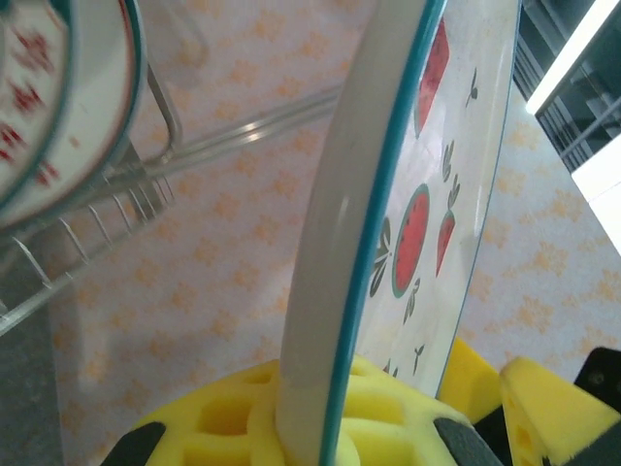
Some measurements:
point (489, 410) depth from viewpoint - 9.0 in
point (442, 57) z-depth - 4.9 in
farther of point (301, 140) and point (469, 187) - point (301, 140)
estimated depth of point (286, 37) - 22.8 in
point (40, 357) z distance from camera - 24.2 in
